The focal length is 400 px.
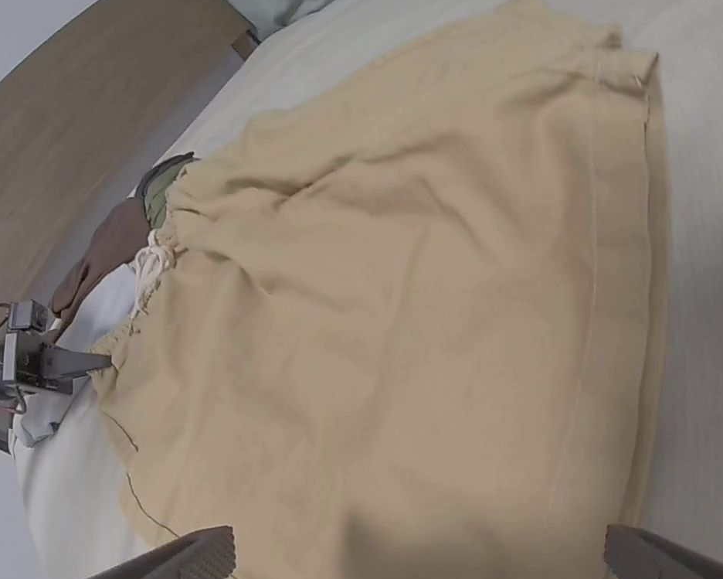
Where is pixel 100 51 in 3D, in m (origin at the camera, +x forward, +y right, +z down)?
(0.962, -0.749, -0.677)

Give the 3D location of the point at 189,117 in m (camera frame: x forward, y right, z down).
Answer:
(1.154, -0.528, -0.523)

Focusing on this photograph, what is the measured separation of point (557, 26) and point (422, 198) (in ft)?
0.534

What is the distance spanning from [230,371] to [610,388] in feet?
0.580

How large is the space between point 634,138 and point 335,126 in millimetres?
256

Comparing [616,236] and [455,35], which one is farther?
[455,35]

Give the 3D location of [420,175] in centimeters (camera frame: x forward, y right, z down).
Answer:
(18.5, 2.7, -5.4)

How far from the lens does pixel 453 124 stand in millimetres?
168

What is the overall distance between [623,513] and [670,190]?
0.115 metres

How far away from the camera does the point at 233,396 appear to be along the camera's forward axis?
19.4 centimetres

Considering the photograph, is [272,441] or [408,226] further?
[408,226]

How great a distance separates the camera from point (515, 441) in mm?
110

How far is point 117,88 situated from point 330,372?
1225 millimetres

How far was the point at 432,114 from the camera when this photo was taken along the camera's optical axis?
19.2 centimetres

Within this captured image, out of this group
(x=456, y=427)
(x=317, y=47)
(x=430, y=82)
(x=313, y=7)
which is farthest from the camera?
(x=313, y=7)

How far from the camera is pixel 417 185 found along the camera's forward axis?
18.8 centimetres

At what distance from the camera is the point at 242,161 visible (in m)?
0.421

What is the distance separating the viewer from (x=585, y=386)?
106 mm

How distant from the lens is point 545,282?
136 millimetres

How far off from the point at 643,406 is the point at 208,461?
18.2 cm

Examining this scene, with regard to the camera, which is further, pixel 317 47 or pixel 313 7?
pixel 313 7

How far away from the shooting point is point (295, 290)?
0.738ft

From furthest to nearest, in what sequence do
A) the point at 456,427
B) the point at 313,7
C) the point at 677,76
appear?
the point at 313,7
the point at 677,76
the point at 456,427
